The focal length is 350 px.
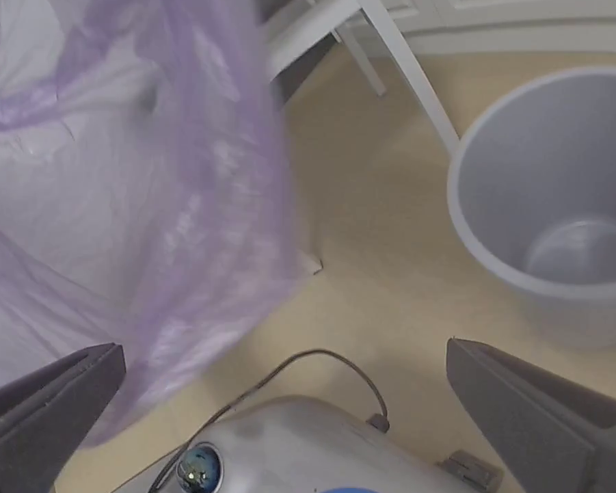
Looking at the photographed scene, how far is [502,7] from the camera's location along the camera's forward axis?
53.8 centimetres

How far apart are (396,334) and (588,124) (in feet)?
1.229

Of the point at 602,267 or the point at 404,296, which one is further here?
the point at 404,296

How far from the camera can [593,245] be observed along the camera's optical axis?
0.397 m

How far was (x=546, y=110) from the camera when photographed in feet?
1.008

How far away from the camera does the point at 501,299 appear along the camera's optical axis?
1.506ft

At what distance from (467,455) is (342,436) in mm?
175

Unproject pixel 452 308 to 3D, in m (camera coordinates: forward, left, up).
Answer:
(0.498, -0.206, -0.093)

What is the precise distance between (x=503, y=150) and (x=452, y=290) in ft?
0.776

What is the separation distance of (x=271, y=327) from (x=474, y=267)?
1.271ft

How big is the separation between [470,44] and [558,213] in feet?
1.644

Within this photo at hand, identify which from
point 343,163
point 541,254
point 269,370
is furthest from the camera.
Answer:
point 343,163

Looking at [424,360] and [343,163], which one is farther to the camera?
[343,163]

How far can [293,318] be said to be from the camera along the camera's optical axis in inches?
26.46

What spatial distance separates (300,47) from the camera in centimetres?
38.5

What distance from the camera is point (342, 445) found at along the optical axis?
0.816 ft

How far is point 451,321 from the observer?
0.490 meters

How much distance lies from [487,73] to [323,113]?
1.544 feet

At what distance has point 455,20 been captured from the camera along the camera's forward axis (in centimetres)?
64.5

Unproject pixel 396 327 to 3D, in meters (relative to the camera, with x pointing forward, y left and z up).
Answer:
(0.540, -0.134, -0.124)

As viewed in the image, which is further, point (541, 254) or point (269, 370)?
point (269, 370)

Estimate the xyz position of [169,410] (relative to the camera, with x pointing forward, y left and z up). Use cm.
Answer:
(74.8, 30.0, -37.9)

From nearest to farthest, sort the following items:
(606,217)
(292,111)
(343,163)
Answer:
(606,217), (343,163), (292,111)
